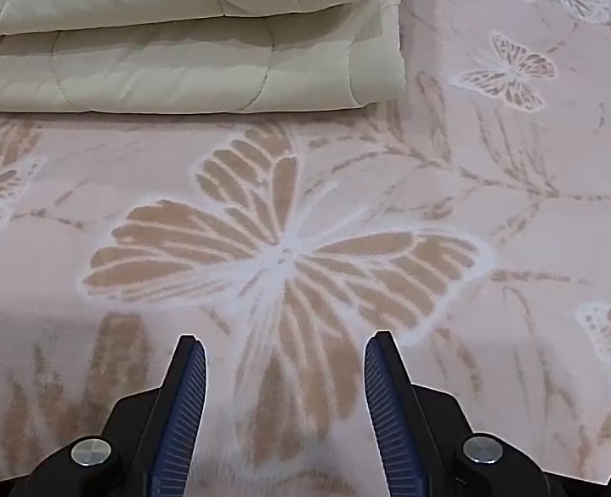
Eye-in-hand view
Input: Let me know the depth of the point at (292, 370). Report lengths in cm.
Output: About 18.5 cm
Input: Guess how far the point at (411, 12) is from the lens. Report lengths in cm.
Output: About 31.6 cm
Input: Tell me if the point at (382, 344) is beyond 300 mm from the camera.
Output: No
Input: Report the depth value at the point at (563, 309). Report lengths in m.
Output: About 0.202 m
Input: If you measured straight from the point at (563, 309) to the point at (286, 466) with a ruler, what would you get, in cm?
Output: About 12.8 cm
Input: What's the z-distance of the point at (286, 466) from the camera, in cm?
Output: About 17.2 cm
